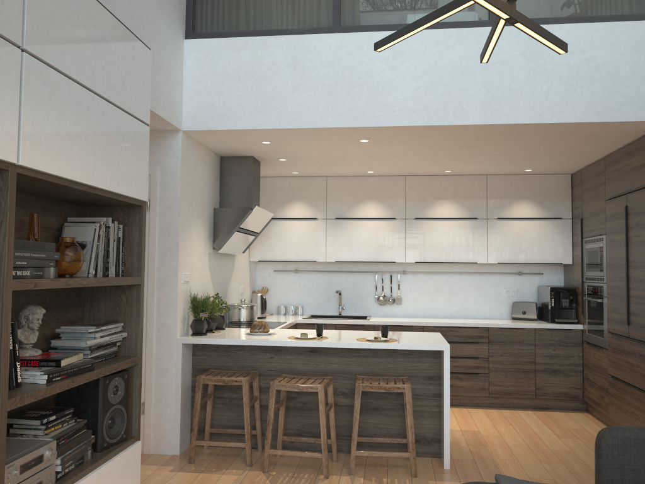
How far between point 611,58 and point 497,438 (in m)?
3.01

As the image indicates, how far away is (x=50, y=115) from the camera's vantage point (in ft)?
6.62

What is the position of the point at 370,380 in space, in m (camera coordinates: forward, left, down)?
(3.92, -0.33, 0.97)

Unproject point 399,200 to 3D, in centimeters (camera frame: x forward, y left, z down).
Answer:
(606, -84, -45)

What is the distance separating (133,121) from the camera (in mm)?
2670

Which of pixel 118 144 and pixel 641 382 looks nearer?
pixel 118 144

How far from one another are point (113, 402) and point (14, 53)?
1567 millimetres

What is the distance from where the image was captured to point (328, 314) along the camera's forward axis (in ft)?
21.0

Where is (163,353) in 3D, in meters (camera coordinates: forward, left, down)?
(4.14, 1.18, 0.82)

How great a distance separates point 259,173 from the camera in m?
5.36

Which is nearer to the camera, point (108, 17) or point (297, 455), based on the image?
point (108, 17)

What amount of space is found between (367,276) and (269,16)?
3139 mm

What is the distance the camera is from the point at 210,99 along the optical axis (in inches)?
165

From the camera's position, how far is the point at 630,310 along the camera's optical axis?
441 cm

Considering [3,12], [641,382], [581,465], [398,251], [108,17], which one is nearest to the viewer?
[3,12]

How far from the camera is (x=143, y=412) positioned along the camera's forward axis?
162 inches

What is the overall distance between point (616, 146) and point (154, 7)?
372 centimetres

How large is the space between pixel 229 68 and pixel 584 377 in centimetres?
437

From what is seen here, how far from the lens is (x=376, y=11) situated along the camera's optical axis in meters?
4.13

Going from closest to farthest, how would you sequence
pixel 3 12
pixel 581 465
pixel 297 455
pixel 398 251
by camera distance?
1. pixel 3 12
2. pixel 297 455
3. pixel 581 465
4. pixel 398 251

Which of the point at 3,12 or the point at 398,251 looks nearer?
the point at 3,12

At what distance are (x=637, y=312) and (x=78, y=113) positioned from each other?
411cm

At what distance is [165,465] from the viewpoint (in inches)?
152
